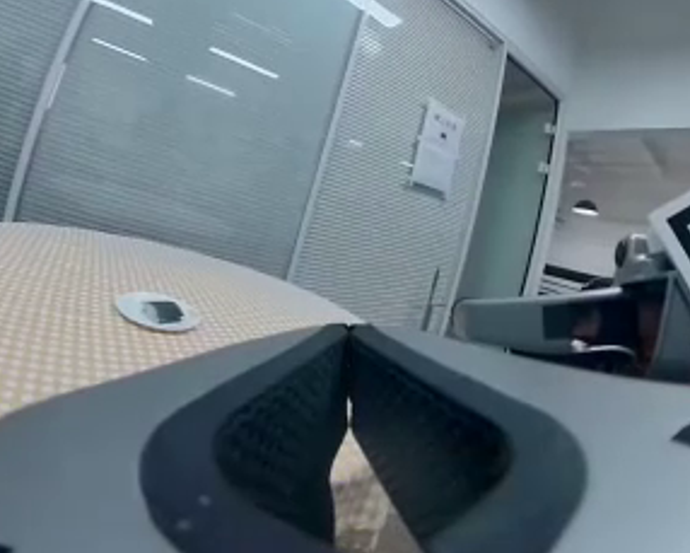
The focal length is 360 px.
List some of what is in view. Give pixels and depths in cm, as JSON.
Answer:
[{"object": "plate", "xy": [158, 315], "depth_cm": 60.7}]

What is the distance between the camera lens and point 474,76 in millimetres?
1847

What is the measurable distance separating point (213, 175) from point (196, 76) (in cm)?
37.7

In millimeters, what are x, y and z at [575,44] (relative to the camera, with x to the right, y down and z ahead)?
(2048, -1832, 2389)

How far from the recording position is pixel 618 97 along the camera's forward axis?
216.0 centimetres

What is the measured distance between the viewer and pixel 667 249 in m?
0.150

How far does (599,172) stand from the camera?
14.317 feet

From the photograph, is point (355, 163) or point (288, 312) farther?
point (355, 163)

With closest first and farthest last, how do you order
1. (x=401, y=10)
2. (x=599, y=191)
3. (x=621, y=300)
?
(x=621, y=300), (x=401, y=10), (x=599, y=191)

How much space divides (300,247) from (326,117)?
1.878 feet

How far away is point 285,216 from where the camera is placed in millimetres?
1485

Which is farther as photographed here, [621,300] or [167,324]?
[167,324]

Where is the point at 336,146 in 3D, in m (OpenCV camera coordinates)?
(-0.035, -0.556, 1.502)

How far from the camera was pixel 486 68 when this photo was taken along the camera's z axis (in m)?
1.891

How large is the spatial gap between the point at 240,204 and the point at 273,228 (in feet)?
0.581

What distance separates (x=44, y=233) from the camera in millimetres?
754

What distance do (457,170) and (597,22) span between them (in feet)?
6.821

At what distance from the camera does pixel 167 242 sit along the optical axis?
1269 mm
